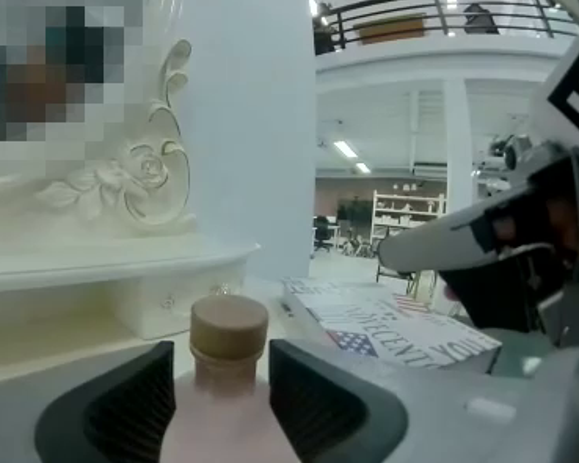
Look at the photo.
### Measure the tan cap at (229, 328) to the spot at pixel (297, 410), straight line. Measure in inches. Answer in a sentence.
The estimated distance from the spot at pixel (297, 410) to the tan cap at (229, 328) is 1.8 inches.

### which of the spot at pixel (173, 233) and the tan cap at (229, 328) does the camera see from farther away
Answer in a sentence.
Of the pair the spot at pixel (173, 233) and the tan cap at (229, 328), the one farther out is the spot at pixel (173, 233).

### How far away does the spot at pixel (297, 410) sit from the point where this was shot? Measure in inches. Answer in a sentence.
The distance from the camera to the spot at pixel (297, 410) comes out to 3.4 inches.

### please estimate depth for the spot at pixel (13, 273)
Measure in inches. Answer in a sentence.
The camera is separated from the spot at pixel (13, 273) by 3.4 inches.

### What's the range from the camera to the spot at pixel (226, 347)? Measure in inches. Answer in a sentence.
The estimated depth of the spot at pixel (226, 347) from the camera is 3.7 inches.

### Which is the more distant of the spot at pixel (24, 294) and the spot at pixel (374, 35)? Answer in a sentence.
Between the spot at pixel (24, 294) and the spot at pixel (374, 35), the greater distance from the camera belongs to the spot at pixel (374, 35).

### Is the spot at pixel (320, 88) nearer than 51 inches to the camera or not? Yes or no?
no

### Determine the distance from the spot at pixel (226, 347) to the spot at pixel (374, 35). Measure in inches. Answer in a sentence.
Between the spot at pixel (226, 347) and the spot at pixel (374, 35), the distance is 158.5 inches.

